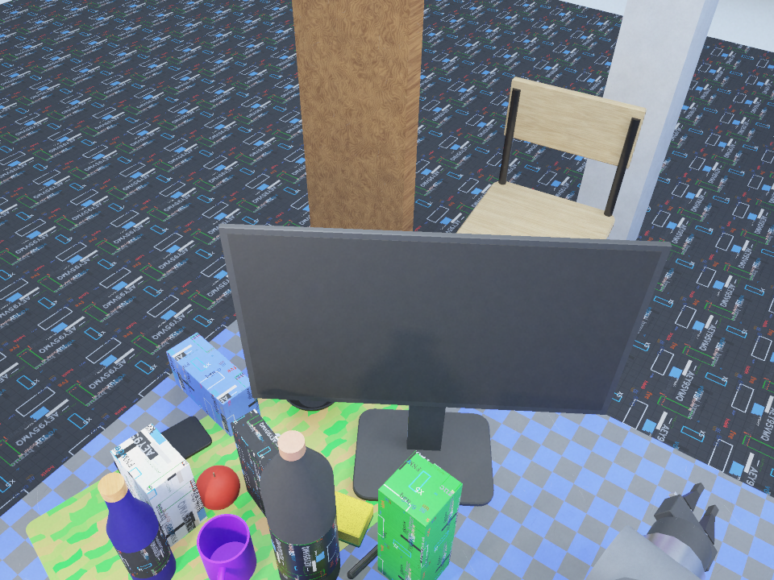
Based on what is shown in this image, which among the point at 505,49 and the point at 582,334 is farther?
the point at 505,49

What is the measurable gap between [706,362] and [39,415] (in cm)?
228.9

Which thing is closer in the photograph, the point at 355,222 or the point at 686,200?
the point at 355,222

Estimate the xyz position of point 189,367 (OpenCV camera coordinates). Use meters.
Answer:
(-0.326, 0.128, 1.116)

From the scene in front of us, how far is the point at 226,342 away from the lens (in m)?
1.277

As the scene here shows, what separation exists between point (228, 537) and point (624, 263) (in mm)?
666

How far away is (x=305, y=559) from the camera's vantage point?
2.813ft

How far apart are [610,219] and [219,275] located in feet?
4.920

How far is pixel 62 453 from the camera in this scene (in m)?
2.112

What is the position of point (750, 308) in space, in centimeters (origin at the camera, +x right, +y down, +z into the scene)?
(140.6, 7.0, 262.0)

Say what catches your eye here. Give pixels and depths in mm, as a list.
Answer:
- bottle (135,532): 843 mm

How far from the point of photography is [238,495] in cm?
102.3

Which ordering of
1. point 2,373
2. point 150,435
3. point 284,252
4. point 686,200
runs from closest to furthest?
point 284,252 < point 150,435 < point 2,373 < point 686,200

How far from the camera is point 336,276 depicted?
831mm

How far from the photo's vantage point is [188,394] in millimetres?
1179

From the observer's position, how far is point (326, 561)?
0.887 metres

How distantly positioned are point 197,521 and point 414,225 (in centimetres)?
210.4

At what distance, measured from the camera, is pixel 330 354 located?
0.931 metres
